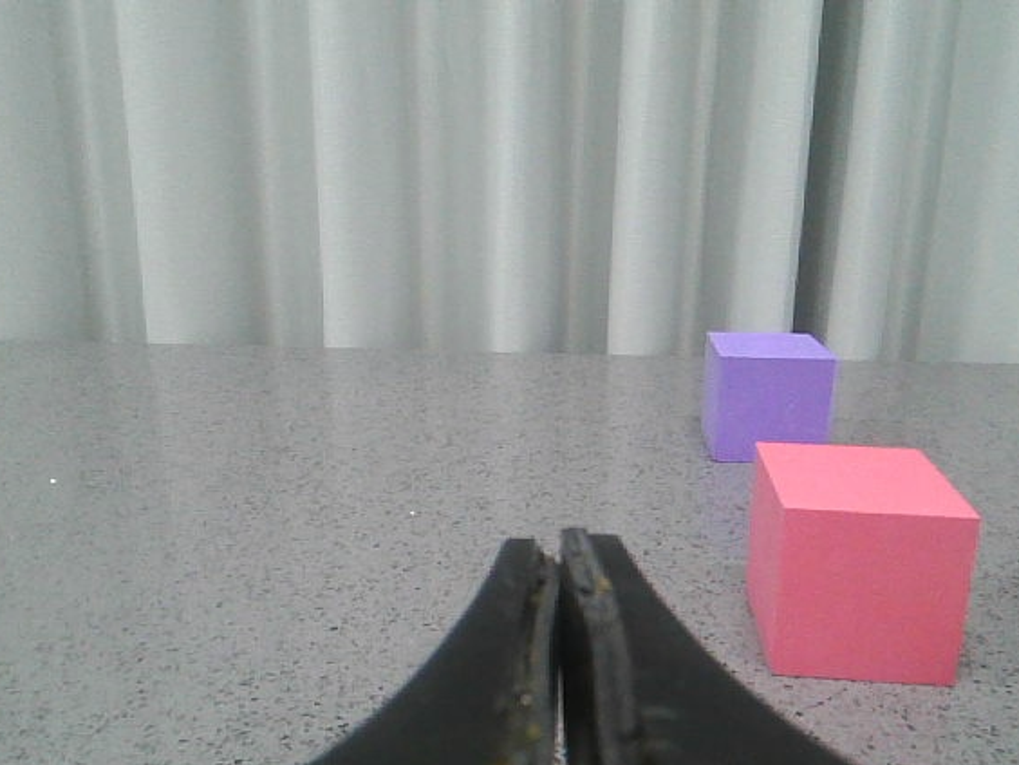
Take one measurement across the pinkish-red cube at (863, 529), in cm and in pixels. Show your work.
Real size: about 8.2 cm
Edge pixels: (856, 678), (868, 447)
Apparent size = sqrt((868 - 856)^2 + (678 - 447)^2) = 231 px
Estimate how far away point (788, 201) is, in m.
0.68
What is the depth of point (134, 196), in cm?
68.9
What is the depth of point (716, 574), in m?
0.36
